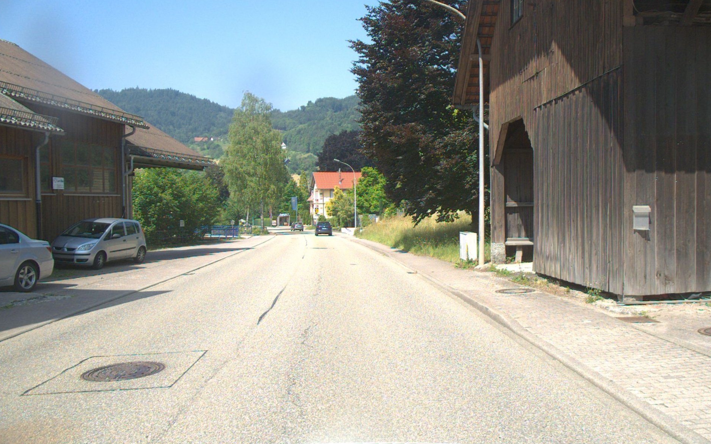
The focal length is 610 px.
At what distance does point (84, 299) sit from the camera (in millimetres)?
12286

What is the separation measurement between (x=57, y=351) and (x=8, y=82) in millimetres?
15384

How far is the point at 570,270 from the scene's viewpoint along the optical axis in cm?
1156

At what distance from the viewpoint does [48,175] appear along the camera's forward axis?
2127 centimetres

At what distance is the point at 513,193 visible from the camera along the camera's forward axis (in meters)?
17.6

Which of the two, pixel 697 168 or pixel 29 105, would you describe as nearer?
pixel 697 168

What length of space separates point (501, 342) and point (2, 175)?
15.2 meters

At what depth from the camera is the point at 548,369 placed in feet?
20.6

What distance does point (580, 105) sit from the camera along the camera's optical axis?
10976mm

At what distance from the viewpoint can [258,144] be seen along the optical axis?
245 ft

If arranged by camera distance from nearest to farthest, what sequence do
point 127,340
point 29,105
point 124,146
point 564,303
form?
point 127,340 < point 564,303 < point 29,105 < point 124,146

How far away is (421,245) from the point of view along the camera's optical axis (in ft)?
83.5

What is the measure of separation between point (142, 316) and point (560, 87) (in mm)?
8819

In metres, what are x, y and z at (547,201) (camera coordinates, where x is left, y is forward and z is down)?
(-4.06, 12.80, -0.41)

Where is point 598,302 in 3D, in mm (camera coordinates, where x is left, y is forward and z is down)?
(-3913, 9757, 1233)

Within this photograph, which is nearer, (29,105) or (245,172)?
(29,105)

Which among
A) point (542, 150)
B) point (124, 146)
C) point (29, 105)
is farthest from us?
point (124, 146)

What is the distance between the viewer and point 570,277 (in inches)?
458

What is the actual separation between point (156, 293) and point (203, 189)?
1541 inches

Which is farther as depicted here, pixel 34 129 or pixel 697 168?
pixel 34 129

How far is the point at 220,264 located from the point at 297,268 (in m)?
4.44

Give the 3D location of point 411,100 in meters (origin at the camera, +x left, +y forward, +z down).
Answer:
(-2.50, 27.09, -5.17)

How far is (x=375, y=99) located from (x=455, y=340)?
1764 centimetres
